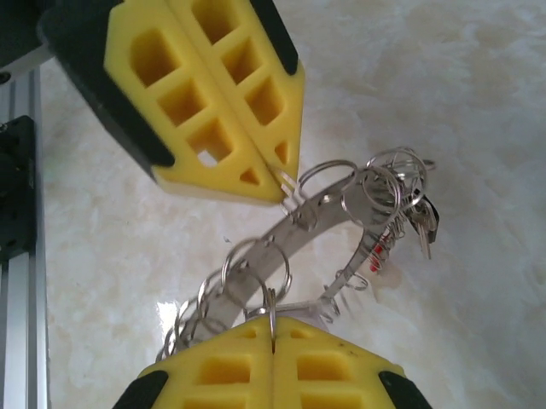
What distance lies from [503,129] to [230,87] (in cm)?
29.7

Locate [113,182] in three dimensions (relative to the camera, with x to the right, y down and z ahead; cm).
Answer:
(-16.9, -2.7, 35.3)

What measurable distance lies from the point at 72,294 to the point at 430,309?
0.302m

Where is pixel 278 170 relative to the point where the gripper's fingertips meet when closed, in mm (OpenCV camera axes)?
(1, -46, 2)

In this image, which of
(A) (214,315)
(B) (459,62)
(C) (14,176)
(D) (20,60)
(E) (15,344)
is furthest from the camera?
(C) (14,176)

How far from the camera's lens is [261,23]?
0.085m

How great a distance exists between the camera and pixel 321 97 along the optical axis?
0.348m

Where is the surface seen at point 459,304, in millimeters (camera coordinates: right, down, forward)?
(132, 68, 235)

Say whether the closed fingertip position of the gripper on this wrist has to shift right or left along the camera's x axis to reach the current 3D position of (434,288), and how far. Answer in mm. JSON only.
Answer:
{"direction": "right", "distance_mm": 117}

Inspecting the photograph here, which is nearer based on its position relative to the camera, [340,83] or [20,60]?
[20,60]

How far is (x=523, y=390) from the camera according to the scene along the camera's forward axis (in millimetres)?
206

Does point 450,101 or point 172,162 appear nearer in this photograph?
point 172,162

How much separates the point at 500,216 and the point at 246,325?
25.2 cm

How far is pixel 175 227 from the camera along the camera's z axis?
312 millimetres

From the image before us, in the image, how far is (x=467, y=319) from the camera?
0.754 feet

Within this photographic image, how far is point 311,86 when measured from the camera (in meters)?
0.357

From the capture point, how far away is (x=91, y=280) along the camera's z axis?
30.4 cm

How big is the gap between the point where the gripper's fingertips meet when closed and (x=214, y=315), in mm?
51

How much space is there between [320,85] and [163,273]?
0.246 meters

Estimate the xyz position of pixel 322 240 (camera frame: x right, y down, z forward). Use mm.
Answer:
(41, 27, 277)

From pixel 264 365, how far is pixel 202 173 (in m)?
0.047

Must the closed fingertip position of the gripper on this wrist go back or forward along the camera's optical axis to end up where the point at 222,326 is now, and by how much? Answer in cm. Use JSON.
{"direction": "forward", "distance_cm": 4.6}

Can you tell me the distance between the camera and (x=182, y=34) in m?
0.076

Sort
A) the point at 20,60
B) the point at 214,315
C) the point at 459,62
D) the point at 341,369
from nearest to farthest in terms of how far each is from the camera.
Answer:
the point at 341,369 < the point at 20,60 < the point at 214,315 < the point at 459,62

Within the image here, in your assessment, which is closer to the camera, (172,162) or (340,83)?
(172,162)

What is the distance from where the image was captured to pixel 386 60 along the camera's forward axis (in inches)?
13.88

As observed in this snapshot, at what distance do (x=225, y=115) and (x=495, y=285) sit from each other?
0.788 feet
